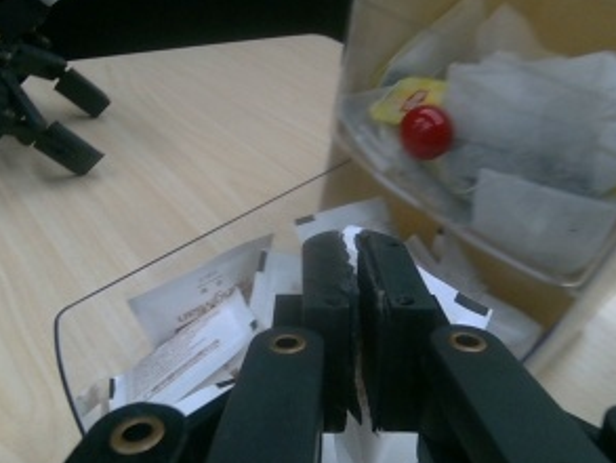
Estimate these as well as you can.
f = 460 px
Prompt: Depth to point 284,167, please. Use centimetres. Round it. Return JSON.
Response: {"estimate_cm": 37}

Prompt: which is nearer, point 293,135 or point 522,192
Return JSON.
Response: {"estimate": "point 522,192"}

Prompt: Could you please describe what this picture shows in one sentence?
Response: A black gripper reaches into a clear container of small white paper packets on a light wood-look table, with another compartment of packets above it and part of a second black device at the upper left.

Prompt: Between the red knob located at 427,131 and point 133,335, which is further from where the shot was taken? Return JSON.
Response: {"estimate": "point 133,335"}

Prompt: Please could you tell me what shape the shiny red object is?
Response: It looks round, like a ball.

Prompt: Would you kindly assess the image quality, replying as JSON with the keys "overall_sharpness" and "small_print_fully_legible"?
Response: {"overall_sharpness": "somewhat soft", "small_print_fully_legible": false}

